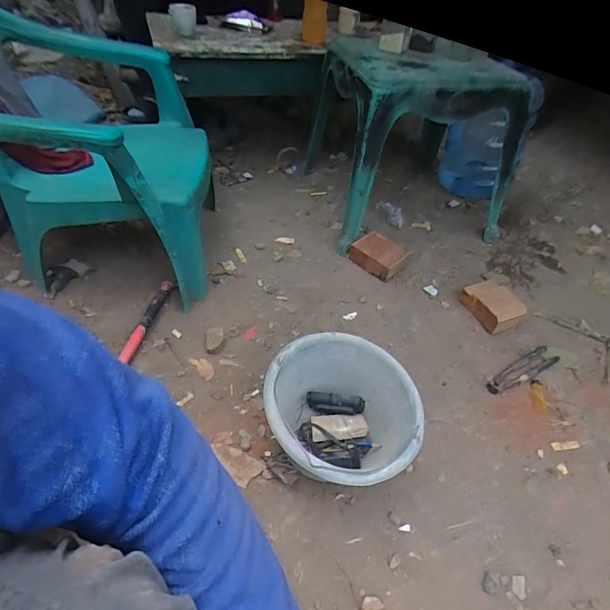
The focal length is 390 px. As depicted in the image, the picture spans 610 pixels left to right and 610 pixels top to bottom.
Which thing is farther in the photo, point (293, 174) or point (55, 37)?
point (293, 174)

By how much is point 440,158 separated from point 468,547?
118.2cm

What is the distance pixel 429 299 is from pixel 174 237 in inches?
24.89

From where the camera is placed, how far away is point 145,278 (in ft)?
3.537

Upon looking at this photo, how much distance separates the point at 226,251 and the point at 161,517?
931 millimetres

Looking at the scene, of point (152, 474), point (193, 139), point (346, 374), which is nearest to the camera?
point (152, 474)

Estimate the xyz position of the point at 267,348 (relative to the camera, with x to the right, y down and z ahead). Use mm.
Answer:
(-84, 98, 874)

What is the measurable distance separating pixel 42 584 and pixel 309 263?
0.939 m

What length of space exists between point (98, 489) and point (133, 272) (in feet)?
3.189

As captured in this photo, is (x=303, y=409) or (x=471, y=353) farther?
(x=471, y=353)

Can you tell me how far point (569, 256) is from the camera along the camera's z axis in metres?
1.116

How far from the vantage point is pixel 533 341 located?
90.3cm

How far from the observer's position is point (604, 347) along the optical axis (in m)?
0.907

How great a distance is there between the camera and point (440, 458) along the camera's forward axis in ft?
2.364

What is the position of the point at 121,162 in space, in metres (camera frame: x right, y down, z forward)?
(-0.302, -0.234, 0.644)

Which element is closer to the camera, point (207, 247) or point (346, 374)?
point (346, 374)

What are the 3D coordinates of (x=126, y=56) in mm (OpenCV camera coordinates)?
(-393, -548, 861)

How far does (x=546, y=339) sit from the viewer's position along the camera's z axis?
35.73 inches

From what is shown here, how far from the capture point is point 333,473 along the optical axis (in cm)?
53.6

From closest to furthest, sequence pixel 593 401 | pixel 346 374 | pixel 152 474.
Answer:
1. pixel 152 474
2. pixel 346 374
3. pixel 593 401

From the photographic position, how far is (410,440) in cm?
59.6

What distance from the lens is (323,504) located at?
2.178ft

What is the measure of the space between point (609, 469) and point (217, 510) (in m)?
0.803
